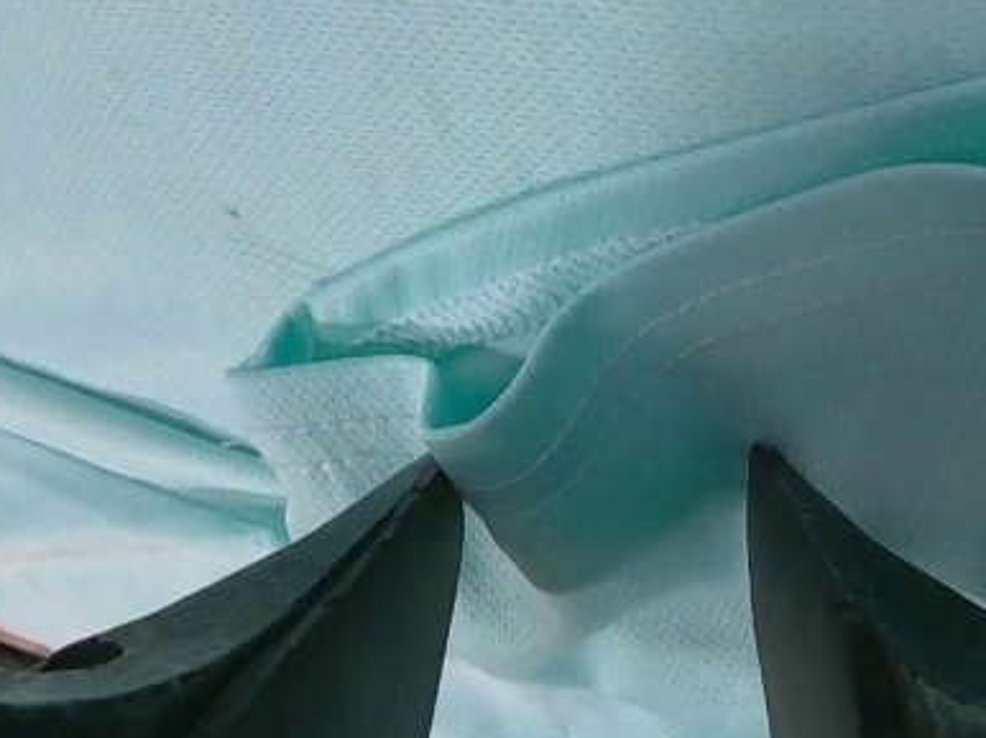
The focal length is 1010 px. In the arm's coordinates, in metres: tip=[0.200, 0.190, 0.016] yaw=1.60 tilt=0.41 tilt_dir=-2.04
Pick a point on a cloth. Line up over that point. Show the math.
Cloth: pixel (177, 26)
Spot straight below the gripper: (603, 477)
Gap right in the picture ~ -0.063 m
Gap up in the picture ~ 0.058 m
Picture right, in the arm's axes = (cos(yaw), sin(yaw)) = (cos(1.60), sin(1.60)) = (-0.029, 1.000)
Picture up, in the arm's axes = (-sin(yaw), cos(yaw)) = (-1.000, -0.029)
Move = gap right * picture right + gap up * picture up = -0.063 * (-0.029, 1.000) + 0.058 * (-1.000, -0.029) = (-0.056, -0.065) m
Goal = tip + move = (0.200, 0.190) + (-0.056, -0.065) = (0.144, 0.125) m
Length of the move = sqrt((-0.056)**2 + (-0.065)**2) = 0.086 m
Lined up to begin with (within 0.02 m)? 0.086 >= 0.02, so no
